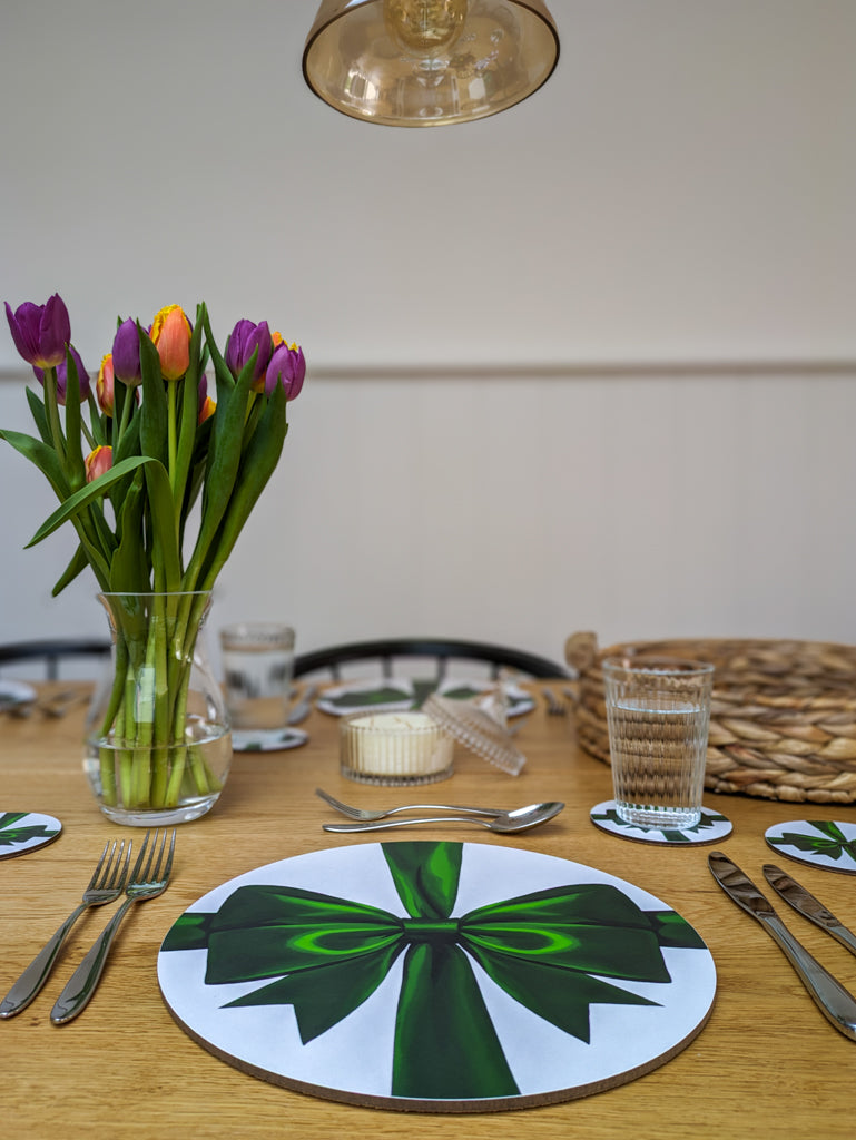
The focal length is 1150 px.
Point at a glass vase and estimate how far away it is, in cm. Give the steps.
Location: (156, 714)
Edges: (154, 825), (158, 596)
Size in pixels = sqrt((158 - 154)^2 + (825 - 596)^2) = 229 px
Real size ≈ 17.0 cm
Distance = focal length * real size / size in pixels = 1150 * 17.0 / 229 = 85.4 cm
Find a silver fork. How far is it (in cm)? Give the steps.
Location: (100, 950)
Edges: (57, 1023), (174, 828)
Size in pixels = sqrt((174 - 57)^2 + (1023 - 828)^2) = 227 px
Real size ≈ 12.5 cm
Distance = focal length * real size / size in pixels = 1150 * 12.5 / 227 = 63.3 cm
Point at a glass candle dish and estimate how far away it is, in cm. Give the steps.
Location: (394, 749)
Edges: (340, 745), (452, 753)
Size in pixels = sqrt((452 - 340)^2 + (753 - 745)^2) = 112 px
Real size ≈ 9.4 cm
Distance = focal length * real size / size in pixels = 1150 * 9.4 / 112 = 96.5 cm
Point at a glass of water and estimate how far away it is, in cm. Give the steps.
Location: (659, 737)
Edges: (652, 657), (661, 827)
Size in pixels = sqrt((661 - 652)^2 + (827 - 657)^2) = 170 px
Real size ≈ 12.7 cm
Distance = focal length * real size / size in pixels = 1150 * 12.7 / 170 = 85.9 cm
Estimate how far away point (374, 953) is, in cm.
63.0
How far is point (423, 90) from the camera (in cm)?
112.7
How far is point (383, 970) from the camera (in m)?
0.613
